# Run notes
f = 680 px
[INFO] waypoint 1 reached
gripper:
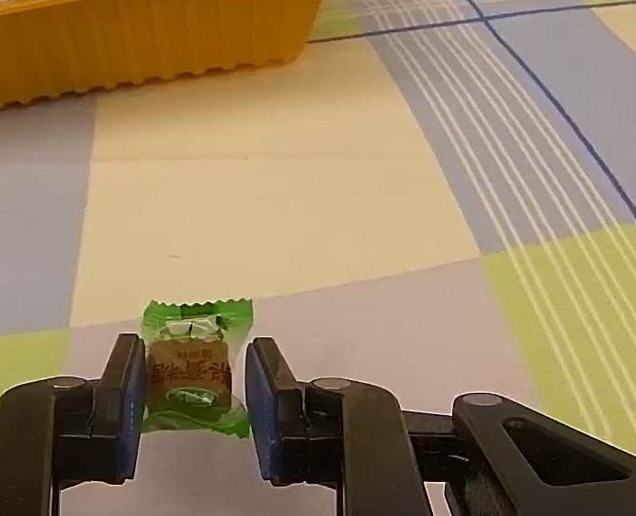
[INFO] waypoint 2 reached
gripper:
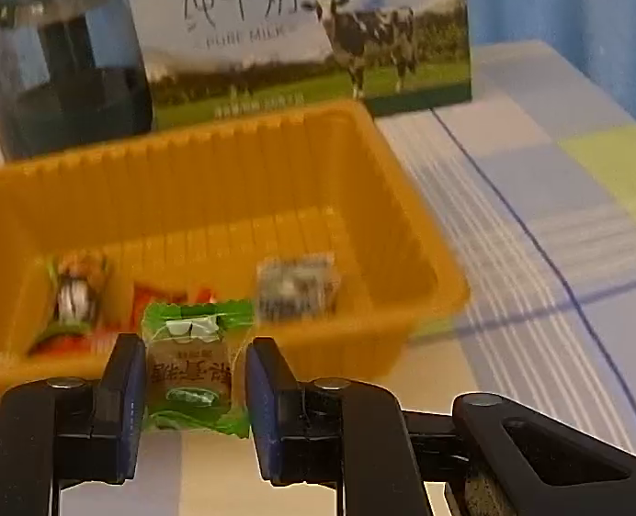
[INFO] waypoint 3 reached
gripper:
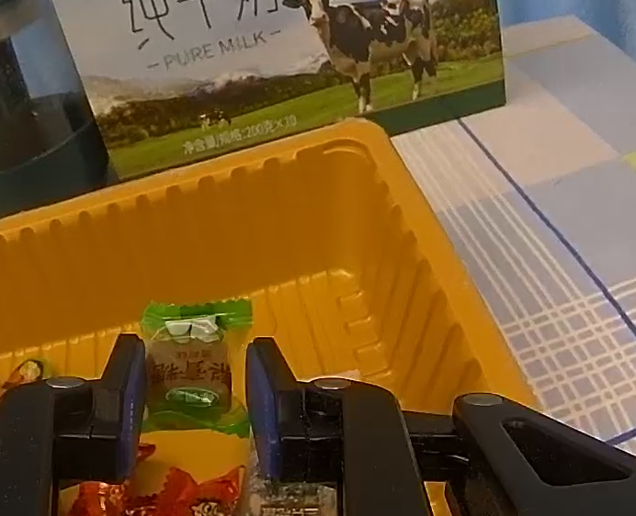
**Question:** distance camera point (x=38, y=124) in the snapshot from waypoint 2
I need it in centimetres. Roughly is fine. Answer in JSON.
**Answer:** {"estimate_cm": 53}

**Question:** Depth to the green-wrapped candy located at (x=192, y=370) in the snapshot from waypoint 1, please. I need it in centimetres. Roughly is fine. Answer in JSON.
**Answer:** {"estimate_cm": 14}

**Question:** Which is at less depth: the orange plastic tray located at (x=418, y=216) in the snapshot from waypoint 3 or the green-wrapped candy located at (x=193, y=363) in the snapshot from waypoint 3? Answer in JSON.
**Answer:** {"estimate": "green-wrapped candy"}

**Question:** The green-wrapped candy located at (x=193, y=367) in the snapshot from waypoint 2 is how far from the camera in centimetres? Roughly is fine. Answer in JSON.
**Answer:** {"estimate_cm": 14}

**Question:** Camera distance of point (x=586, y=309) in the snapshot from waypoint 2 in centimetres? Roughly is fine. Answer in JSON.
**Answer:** {"estimate_cm": 37}

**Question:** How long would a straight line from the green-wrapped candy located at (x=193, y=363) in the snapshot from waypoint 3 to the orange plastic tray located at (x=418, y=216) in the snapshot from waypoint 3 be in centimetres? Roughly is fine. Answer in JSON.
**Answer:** {"estimate_cm": 15}

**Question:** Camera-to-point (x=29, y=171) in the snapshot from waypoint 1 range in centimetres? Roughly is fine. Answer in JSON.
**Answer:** {"estimate_cm": 28}

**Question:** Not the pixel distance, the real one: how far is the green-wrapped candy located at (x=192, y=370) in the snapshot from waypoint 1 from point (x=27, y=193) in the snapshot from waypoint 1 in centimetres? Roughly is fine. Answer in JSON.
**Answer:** {"estimate_cm": 17}

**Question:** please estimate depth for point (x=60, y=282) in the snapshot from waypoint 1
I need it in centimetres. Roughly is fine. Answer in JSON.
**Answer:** {"estimate_cm": 24}

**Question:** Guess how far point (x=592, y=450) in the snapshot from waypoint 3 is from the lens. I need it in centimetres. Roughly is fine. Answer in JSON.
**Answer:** {"estimate_cm": 8}

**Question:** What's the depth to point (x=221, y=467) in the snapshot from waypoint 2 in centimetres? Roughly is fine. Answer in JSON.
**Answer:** {"estimate_cm": 31}

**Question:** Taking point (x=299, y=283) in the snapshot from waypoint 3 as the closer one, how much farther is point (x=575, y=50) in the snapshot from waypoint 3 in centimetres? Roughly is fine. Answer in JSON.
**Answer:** {"estimate_cm": 17}

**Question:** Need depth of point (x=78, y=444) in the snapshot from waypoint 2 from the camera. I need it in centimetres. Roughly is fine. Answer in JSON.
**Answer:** {"estimate_cm": 9}

